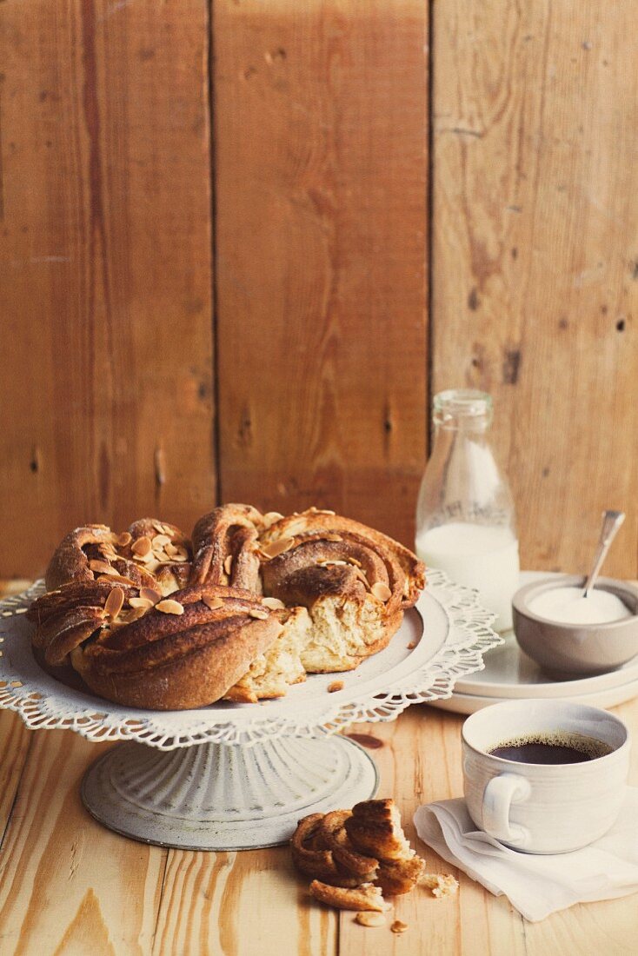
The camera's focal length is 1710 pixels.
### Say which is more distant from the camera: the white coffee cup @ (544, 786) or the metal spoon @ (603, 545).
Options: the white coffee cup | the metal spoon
the metal spoon

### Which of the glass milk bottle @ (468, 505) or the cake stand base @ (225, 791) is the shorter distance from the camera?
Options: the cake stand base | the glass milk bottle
the cake stand base

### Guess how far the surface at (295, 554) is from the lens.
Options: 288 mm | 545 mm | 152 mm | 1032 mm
1032 mm

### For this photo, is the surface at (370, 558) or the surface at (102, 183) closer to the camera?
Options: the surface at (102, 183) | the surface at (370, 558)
the surface at (370, 558)

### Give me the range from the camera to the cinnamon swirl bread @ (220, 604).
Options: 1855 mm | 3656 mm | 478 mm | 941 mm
941 mm

